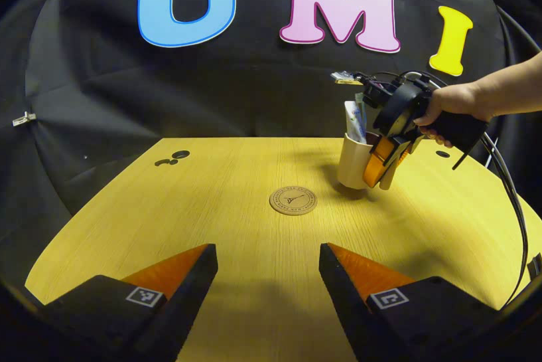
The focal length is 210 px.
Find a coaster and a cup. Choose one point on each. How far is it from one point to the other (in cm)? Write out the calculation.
Coaster: pixel (292, 200), depth ~ 37.2 cm
Cup: pixel (353, 161), depth ~ 35.6 cm
Difference across the image ~ 13.4 cm
Depth difference = 37.2 - 35.6 = 1.6 cm
Straight-line distance = sqrt(difference across the image**2 + depth difference**2) = sqrt(13.4**2 + 1.6**2) = 13.5 cm
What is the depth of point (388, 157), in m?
0.293
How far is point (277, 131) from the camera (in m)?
0.661
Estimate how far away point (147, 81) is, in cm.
51.3
